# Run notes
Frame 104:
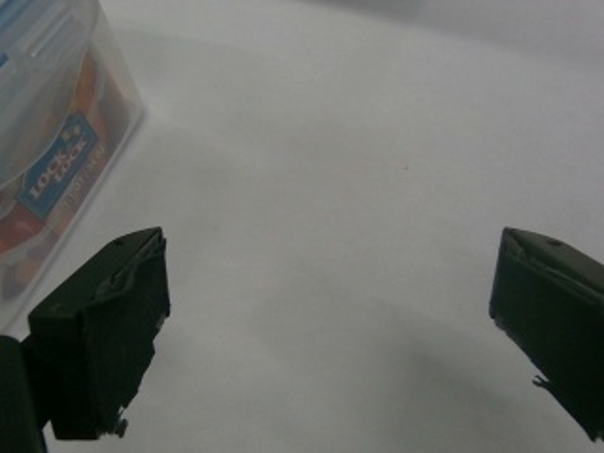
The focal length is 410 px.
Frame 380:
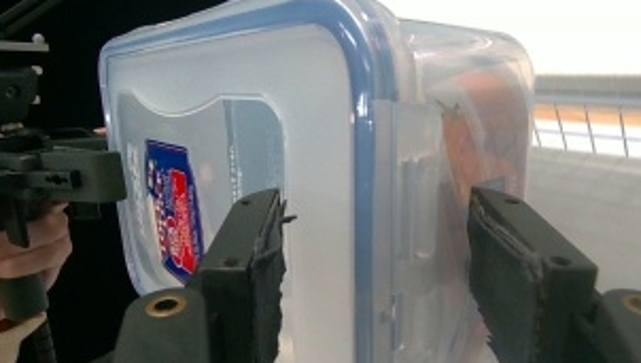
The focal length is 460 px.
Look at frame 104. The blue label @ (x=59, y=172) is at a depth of 5.7 inches.
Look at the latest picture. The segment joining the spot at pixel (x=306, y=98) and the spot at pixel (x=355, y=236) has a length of 1.2 inches.
